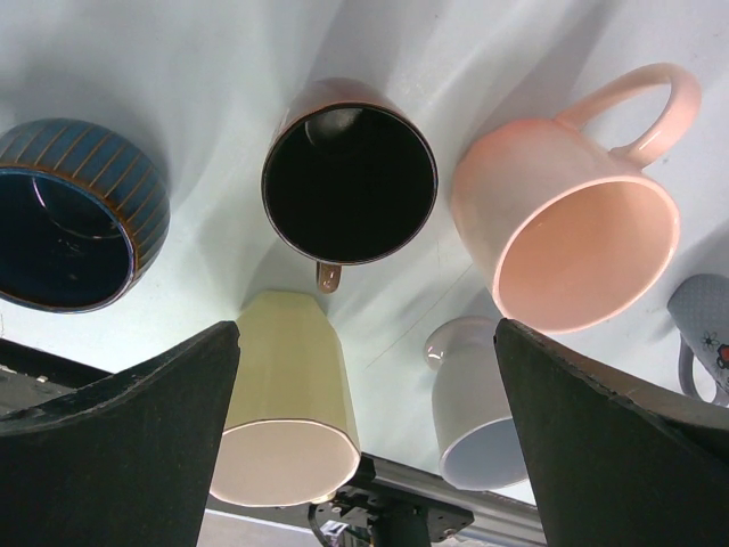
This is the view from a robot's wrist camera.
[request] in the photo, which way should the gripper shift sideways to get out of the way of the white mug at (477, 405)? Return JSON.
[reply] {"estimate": "left"}
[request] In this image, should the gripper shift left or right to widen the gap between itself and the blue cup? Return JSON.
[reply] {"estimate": "right"}
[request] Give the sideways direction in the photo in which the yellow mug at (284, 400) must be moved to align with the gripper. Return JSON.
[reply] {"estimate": "right"}
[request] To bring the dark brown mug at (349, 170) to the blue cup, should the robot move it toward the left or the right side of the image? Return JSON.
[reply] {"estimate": "left"}
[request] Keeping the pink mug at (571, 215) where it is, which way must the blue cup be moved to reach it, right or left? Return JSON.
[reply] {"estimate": "right"}
